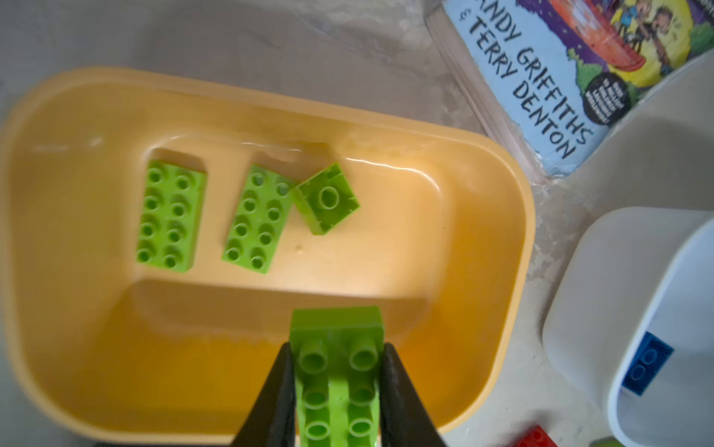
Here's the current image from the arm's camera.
Query: If you crop this photo a little at a time from the top edge, which of the lime green brick seen at (335, 325) or the square brick seen at (326, 197) gets cut off first?
Result: the square brick
Query: Would a stick that only spans the distance from the camera to the square brick seen at (326, 197) be long enough to touch the lime green brick seen at (335, 325) from the camera?
Result: yes
